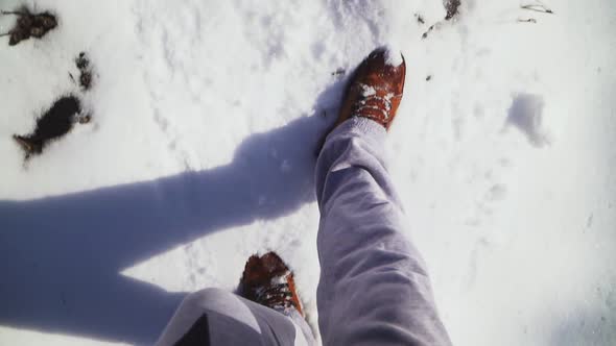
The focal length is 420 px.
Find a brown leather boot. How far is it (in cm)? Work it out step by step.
Pixel: (375, 88)
Edges: (335, 126), (397, 51)
Apparent size = sqrt((397 - 335)^2 + (126 - 51)^2) = 97 px
Physical size ≈ 21.0 cm
Depth = focal length * physical size / apparent size = 420 * 21.0 / 97 = 90.9 cm
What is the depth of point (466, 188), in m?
0.94
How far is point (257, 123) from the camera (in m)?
0.90
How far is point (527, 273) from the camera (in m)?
0.96
